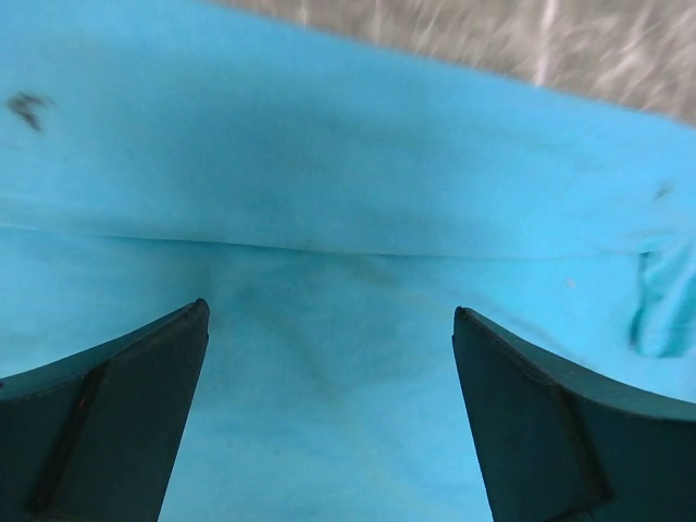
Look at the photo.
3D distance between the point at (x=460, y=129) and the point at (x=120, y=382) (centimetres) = 17.7
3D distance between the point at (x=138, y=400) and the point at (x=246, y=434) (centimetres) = 12.2
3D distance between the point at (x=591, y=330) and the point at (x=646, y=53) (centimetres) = 16.5
